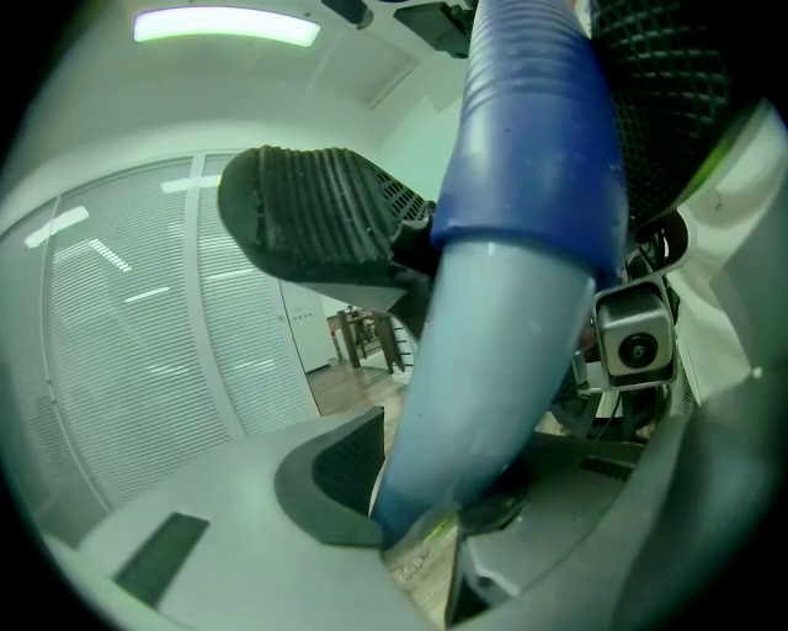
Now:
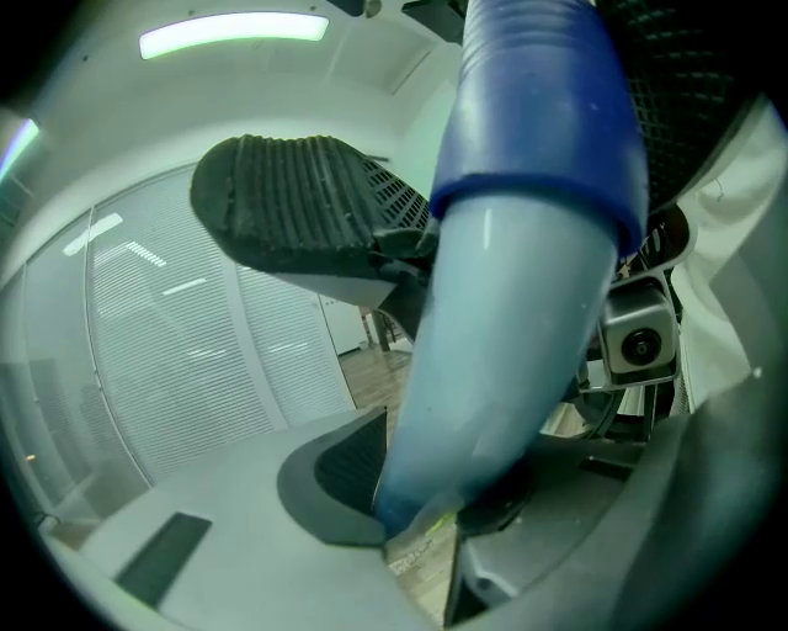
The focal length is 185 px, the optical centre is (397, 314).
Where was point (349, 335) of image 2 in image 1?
[317, 352]
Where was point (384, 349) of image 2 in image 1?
[355, 366]
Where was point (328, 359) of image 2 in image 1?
[295, 377]
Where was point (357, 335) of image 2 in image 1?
[326, 352]
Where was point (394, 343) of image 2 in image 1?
[365, 359]
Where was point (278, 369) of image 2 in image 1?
[242, 388]
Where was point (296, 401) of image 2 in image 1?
[261, 423]
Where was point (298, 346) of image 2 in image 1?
[263, 364]
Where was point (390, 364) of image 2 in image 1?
[362, 381]
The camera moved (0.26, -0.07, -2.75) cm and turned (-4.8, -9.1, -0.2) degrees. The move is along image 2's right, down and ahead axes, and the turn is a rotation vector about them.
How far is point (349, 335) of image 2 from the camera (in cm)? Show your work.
Same point in image 1: (317, 352)
Lens distortion: small
With the camera's turn undone = (317, 352) rotated by (4.8, 9.1, 0.2) degrees = (351, 334)
Parallax in x = 351 − 349 = 2 px, too small to triangulate
Estimated depth ≈ 505.4 cm
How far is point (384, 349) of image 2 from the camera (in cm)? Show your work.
Same point in image 1: (355, 366)
Lens distortion: small
With the camera's turn undone = (355, 366) rotated by (4.8, 9.1, 0.2) degrees = (385, 349)
Parallax in x = 385 − 384 = 1 px, too small to triangulate
Estimated depth ≈ 441.5 cm
